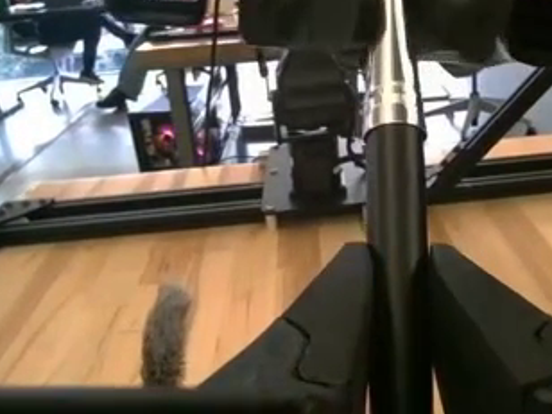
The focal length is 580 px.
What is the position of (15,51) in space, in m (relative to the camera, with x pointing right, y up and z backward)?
(-1.653, 1.006, -3.877)

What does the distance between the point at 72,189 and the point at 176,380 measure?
56.7 cm

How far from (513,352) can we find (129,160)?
340.7 centimetres

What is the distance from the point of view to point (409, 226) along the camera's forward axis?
0.100 metres

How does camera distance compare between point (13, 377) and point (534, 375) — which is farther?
point (13, 377)

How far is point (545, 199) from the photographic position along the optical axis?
60.7 cm

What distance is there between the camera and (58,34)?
3.829 meters

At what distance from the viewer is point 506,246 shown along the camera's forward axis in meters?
0.536

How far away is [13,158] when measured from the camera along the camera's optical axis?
362.3 centimetres

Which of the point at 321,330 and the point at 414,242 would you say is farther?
the point at 414,242

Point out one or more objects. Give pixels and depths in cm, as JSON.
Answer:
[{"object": "brush", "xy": [393, 185], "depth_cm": 10.3}]

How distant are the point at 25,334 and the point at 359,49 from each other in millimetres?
475

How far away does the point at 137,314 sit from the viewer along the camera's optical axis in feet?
1.719

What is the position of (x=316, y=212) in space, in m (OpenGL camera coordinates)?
(0.046, -0.005, -0.636)

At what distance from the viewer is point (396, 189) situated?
103 mm

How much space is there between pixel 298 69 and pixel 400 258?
0.503 metres

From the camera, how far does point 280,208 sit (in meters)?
0.630

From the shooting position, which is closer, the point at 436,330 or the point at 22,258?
the point at 436,330
